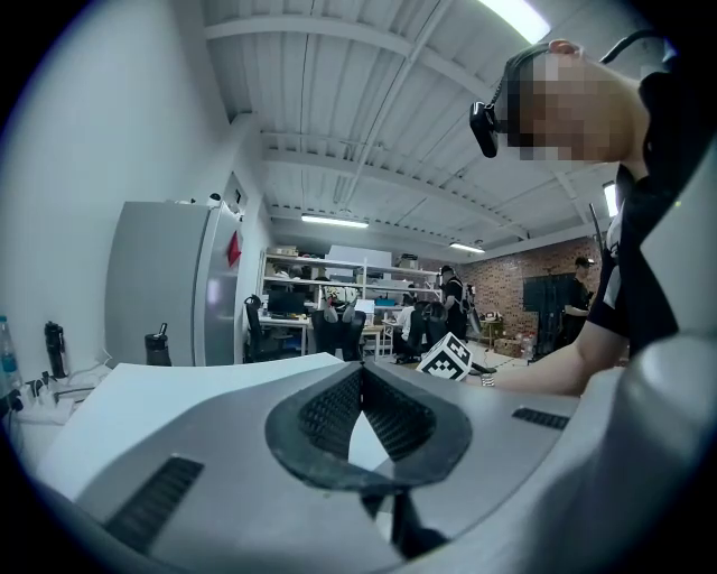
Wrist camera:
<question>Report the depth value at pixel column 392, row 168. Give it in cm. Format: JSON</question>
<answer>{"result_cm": 204.4}</answer>
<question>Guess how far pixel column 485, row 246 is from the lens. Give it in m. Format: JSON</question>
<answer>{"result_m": 3.926}</answer>
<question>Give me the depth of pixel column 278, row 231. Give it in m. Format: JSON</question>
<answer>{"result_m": 3.417}</answer>
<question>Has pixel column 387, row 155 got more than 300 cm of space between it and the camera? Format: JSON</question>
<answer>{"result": false}</answer>
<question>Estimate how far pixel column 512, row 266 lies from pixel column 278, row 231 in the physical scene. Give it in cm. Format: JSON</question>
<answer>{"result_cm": 563.4}</answer>
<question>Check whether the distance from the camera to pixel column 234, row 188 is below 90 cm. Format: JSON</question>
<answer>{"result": false}</answer>
